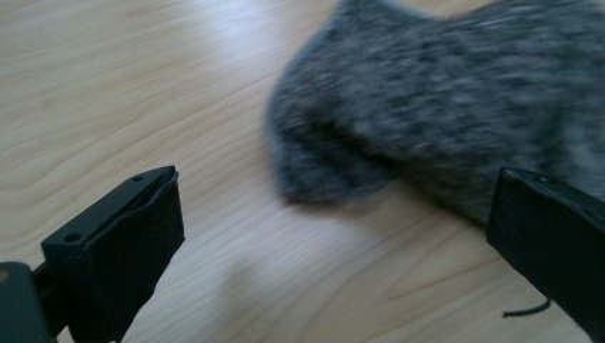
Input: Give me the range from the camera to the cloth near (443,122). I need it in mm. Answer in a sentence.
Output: The cloth near (443,122) is at a depth of 123 millimetres.
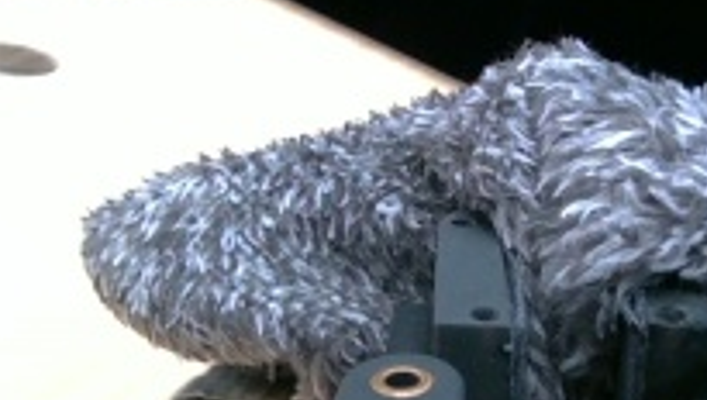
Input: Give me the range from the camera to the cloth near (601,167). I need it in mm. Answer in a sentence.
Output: The cloth near (601,167) is at a depth of 88 millimetres.
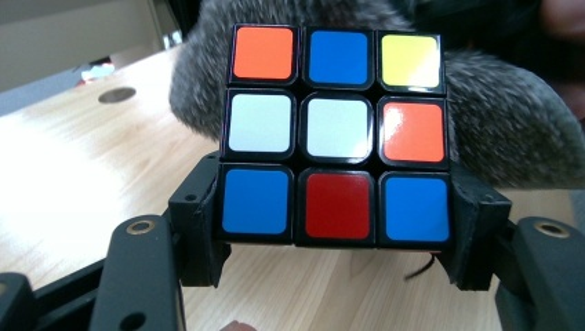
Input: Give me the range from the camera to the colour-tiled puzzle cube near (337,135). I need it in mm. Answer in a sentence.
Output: The colour-tiled puzzle cube near (337,135) is at a depth of 83 millimetres.
